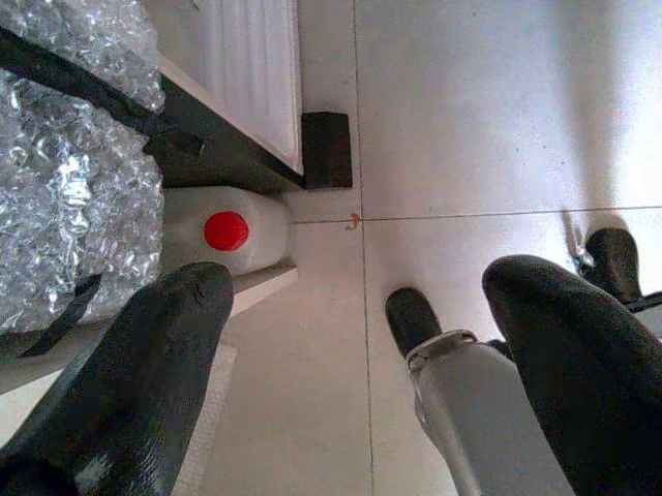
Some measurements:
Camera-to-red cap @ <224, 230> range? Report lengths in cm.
45.9 cm
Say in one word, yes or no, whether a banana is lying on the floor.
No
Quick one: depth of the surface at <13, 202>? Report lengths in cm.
13.9 cm
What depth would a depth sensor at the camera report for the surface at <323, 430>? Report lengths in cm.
67.4 cm
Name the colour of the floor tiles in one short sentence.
The floor tiles are a pale greyish white.
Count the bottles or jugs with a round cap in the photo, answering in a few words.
Just one.
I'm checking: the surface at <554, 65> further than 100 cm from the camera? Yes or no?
no
